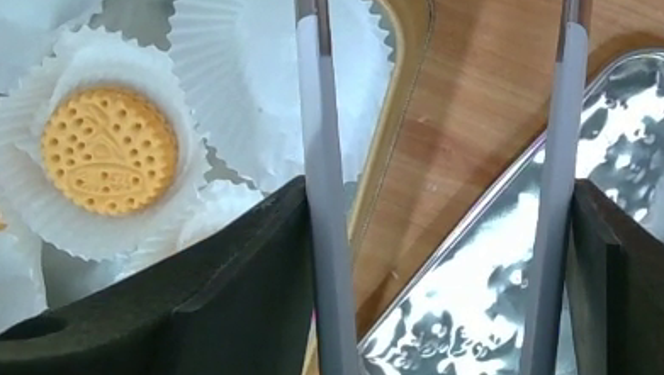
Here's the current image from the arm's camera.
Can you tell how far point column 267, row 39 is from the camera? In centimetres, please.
It's roughly 25.2 cm from the lens.
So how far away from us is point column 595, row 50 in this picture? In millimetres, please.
Around 241 mm.
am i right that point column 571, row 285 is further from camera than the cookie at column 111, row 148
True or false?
false
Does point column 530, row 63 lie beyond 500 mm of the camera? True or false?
false
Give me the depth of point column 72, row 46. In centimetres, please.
It's roughly 26.1 cm from the lens.
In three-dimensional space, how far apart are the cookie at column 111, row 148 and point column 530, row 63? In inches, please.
Roughly 6.0 in.
